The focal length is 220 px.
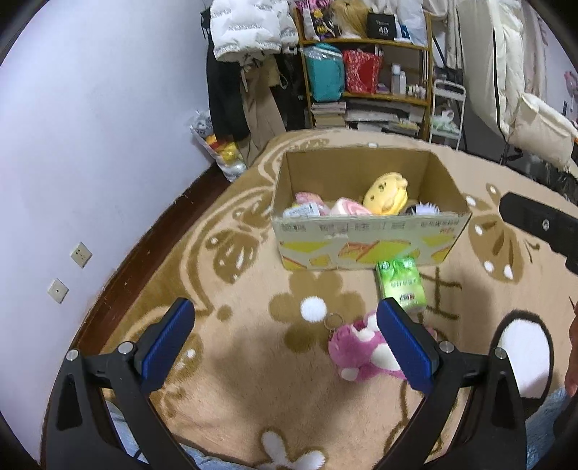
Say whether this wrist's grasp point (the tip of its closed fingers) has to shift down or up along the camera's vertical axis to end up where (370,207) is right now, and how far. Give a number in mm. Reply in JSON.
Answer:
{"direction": "up", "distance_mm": 75}

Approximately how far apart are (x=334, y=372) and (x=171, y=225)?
3.839ft

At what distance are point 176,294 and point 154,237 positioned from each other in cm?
89.3

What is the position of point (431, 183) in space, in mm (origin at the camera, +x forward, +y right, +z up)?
(296, 235, 84)

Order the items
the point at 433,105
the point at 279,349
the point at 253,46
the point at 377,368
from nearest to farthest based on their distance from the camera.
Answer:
the point at 377,368, the point at 279,349, the point at 253,46, the point at 433,105

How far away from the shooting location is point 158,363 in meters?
0.063

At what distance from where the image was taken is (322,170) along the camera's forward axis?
0.341 meters

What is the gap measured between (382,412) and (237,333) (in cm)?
19.9

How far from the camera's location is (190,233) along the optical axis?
0.411 metres

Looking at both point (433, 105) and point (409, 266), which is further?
point (433, 105)

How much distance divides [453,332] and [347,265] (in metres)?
0.180

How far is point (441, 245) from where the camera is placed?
0.800 feet

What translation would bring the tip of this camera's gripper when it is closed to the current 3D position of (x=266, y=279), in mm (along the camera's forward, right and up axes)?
(177, -26, -26)

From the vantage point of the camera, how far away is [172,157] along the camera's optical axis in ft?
3.432

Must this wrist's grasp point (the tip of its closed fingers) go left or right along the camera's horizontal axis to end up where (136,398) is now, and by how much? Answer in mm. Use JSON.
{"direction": "left", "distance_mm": 42}

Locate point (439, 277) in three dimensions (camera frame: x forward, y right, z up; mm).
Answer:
(264, 224, -61)

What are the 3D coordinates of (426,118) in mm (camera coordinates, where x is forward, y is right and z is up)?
(919, 775, 644)

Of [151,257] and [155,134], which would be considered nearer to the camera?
[155,134]

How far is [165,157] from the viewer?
100.3 cm

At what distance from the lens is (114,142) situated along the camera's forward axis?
71.0 cm

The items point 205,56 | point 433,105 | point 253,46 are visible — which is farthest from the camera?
point 205,56

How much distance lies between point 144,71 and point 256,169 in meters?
0.890

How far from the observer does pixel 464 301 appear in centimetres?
22.9

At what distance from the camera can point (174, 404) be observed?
19.2 cm

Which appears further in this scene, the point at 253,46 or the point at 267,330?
the point at 253,46

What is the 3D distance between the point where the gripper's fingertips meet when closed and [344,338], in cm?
10.6

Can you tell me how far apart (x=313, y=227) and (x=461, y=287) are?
242mm
